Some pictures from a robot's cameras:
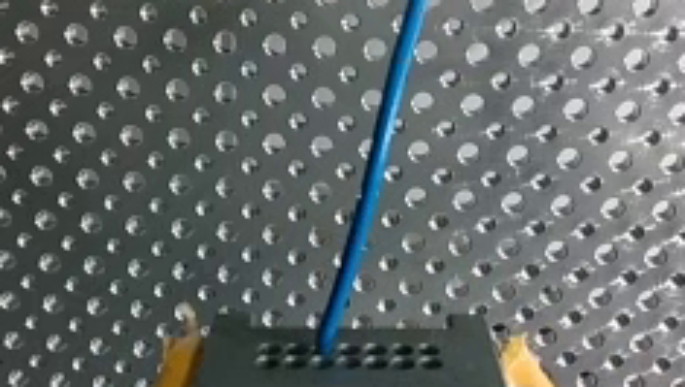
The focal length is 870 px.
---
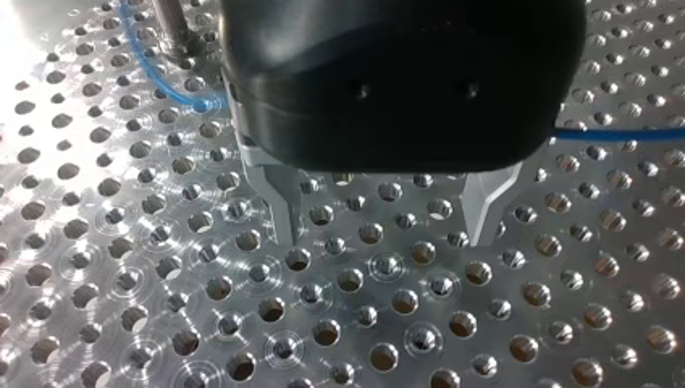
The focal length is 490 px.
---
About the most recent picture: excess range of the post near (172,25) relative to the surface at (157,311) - 5.2 cm
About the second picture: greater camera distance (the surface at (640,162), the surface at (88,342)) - The surface at (640,162)
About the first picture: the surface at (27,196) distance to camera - 37.8 cm
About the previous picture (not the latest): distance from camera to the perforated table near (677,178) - 35.5 cm
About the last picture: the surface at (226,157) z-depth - 20.0 cm
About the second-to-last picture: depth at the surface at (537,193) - 36.1 cm
